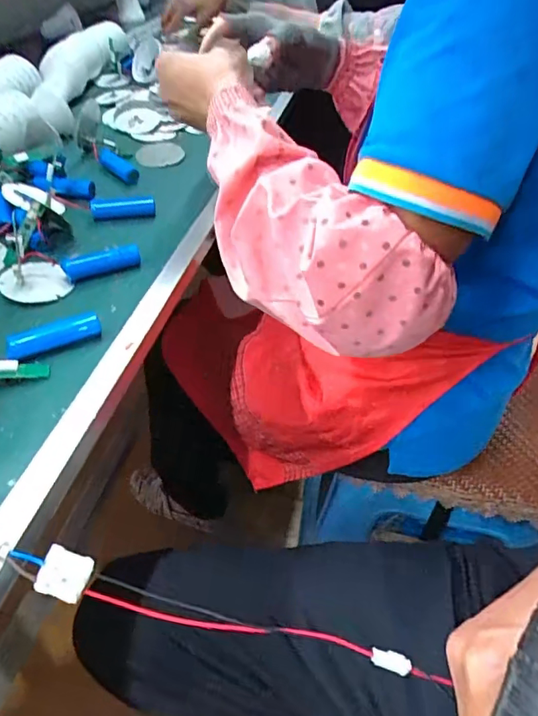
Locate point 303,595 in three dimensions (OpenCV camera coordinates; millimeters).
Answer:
(30, 208, 441)

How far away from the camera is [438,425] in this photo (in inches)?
20.45

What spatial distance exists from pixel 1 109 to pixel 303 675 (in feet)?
2.26

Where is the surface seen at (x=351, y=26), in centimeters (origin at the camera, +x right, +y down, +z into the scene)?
(14.3, -57.8, 87.7)

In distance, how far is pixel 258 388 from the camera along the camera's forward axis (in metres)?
0.60

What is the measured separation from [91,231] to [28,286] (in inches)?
4.53

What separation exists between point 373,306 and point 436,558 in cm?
26.0

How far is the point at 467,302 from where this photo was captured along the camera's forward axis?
431 mm

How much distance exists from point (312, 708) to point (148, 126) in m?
0.71

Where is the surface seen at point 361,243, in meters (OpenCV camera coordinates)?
(0.055, -0.068, 0.300)

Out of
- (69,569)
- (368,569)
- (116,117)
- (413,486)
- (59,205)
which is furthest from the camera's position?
(116,117)

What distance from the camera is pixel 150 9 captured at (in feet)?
4.13

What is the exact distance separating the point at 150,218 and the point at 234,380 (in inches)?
8.50

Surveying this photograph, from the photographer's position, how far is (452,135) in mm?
293

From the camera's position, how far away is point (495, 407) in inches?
21.16

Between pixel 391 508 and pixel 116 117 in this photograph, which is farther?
pixel 116 117

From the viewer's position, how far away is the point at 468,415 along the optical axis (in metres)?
0.53

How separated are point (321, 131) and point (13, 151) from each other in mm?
405

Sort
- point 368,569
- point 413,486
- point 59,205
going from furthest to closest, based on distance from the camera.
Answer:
point 413,486, point 59,205, point 368,569

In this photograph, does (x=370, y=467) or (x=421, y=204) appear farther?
(x=370, y=467)

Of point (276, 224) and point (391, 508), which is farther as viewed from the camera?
point (391, 508)

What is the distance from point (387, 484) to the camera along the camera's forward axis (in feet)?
2.00

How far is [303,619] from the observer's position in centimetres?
42.5
